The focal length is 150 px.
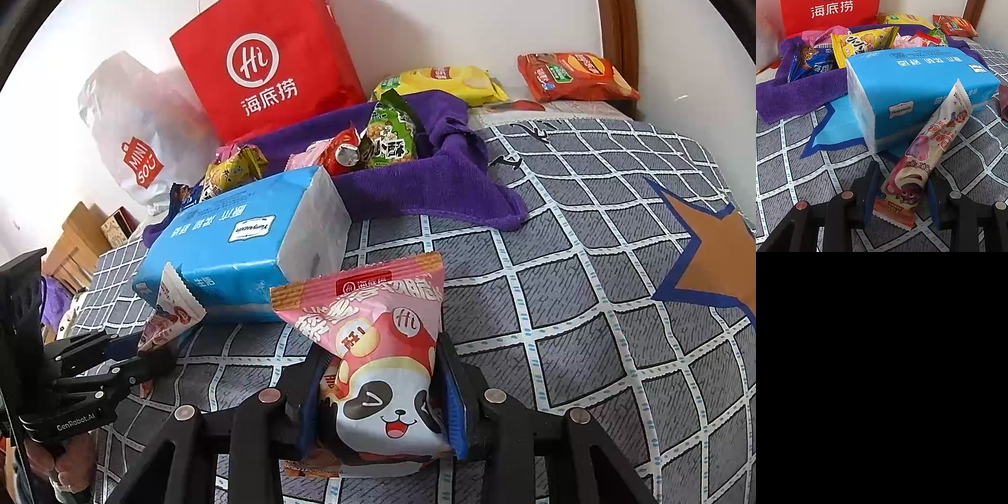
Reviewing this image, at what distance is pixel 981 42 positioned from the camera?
1.691 feet

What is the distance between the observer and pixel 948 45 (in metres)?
0.250

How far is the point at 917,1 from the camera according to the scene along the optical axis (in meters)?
0.398

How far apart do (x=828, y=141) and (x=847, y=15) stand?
30.0 cm

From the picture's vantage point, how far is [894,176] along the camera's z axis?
0.320ft

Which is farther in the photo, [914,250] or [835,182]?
[835,182]

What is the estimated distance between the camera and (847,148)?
0.139 m

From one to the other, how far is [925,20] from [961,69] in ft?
1.288

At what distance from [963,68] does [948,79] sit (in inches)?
1.34

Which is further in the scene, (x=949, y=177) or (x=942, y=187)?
(x=949, y=177)

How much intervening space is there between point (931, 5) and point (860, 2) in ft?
1.067

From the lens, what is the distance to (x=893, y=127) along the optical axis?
11.2cm

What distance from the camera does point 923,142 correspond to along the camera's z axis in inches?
3.94

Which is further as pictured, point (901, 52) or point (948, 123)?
point (901, 52)

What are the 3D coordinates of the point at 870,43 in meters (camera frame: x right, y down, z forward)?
(-0.017, -0.098, 0.166)

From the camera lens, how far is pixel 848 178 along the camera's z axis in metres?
0.119

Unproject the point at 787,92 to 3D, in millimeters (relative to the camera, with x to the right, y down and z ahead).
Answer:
(-101, -35, 139)

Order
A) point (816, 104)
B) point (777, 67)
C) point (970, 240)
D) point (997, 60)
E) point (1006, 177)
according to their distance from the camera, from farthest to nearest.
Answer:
point (997, 60), point (777, 67), point (816, 104), point (1006, 177), point (970, 240)

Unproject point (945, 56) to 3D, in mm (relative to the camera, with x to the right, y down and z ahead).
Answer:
(65, -74, 142)

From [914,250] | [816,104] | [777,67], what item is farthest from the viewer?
[777,67]

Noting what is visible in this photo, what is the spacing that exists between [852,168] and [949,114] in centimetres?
8.9

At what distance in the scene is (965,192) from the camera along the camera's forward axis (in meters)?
0.109

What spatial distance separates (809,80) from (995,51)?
563 millimetres
